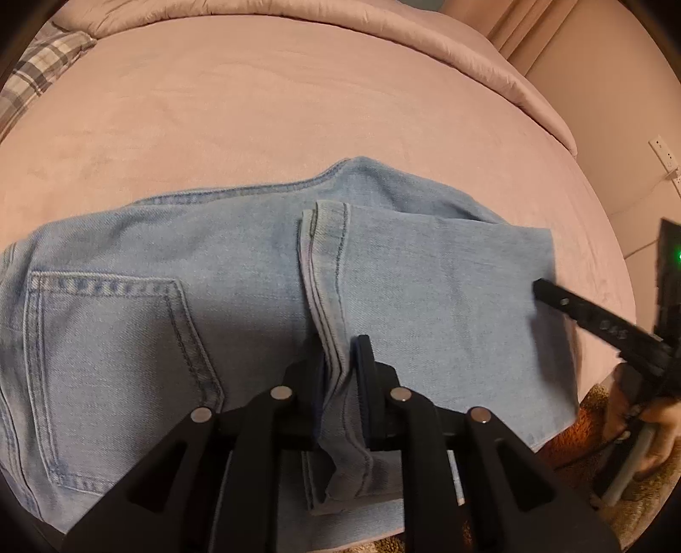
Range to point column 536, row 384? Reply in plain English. It's about 5.6in away.
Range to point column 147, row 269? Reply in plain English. It's about 3.8in away.
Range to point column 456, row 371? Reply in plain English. It's about 5.0in away.
